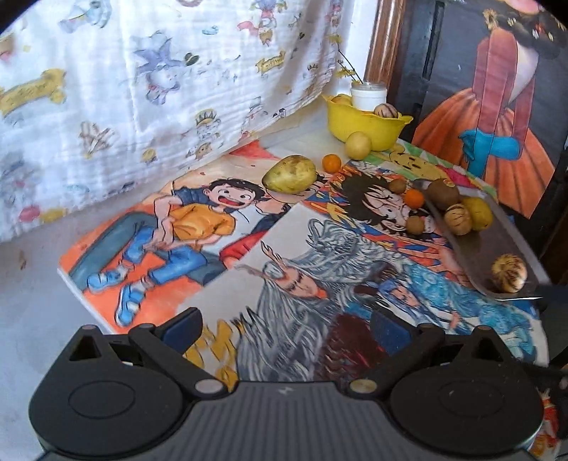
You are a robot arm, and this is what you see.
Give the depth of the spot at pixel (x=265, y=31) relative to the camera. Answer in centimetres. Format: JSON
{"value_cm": 25.2}
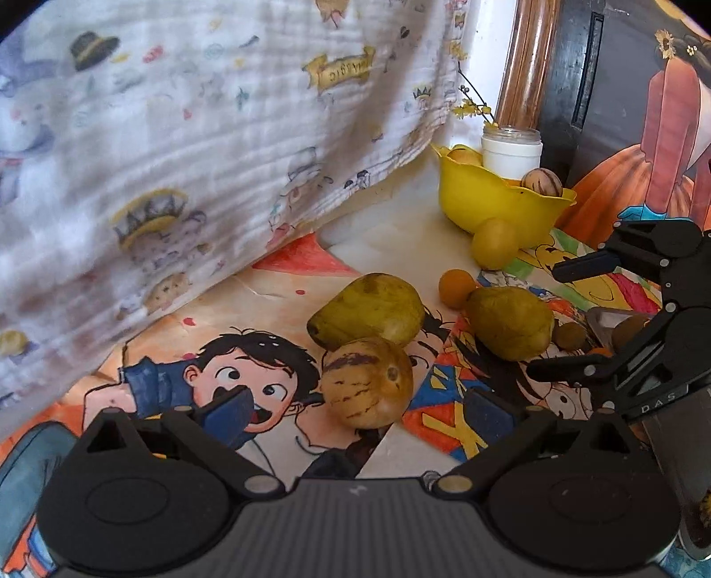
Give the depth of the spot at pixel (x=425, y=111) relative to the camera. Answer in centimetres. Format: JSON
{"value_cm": 31.5}
